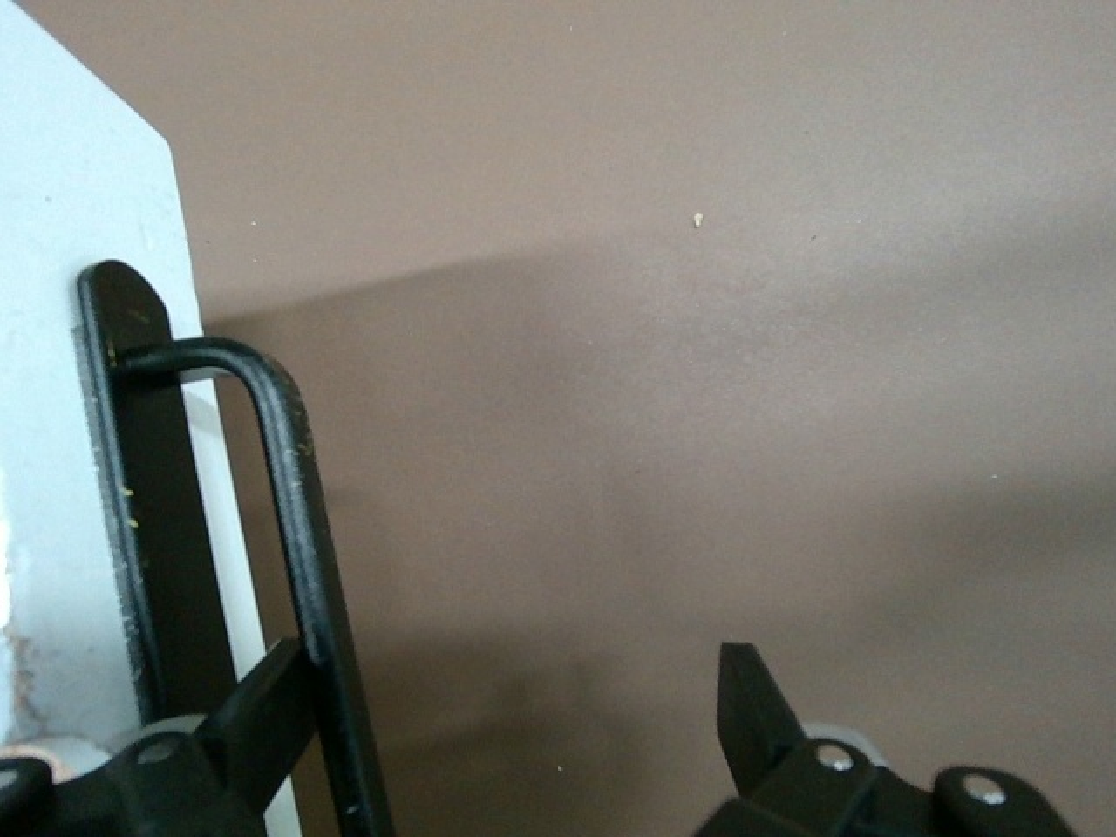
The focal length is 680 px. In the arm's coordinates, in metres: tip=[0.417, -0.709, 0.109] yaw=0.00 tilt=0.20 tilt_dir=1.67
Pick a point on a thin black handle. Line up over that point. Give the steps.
Thin black handle: pixel (306, 541)
Spot straight below the gripper: (545, 607)
Offset right in the image ~ -0.042 m
Offset up in the image ~ 0.036 m
Image right, in the arm's axes = (cos(yaw), sin(yaw)) = (cos(0.00), sin(0.00)) = (1.000, 0.000)
Image up, in the arm's axes = (-sin(yaw), cos(yaw)) = (0.000, 1.000)
Move = offset right * image right + offset up * image up = -0.042 * (1.000, 0.000) + 0.036 * (0.000, 1.000) = (-0.042, 0.036) m
Target = tip + move = (0.417, -0.709) + (-0.042, 0.036) = (0.375, -0.673) m
Distance to move = sqrt((-0.042)**2 + 0.036**2) = 0.055 m
Lined up before the move (within 0.02 m)? 0.055 >= 0.02, so no
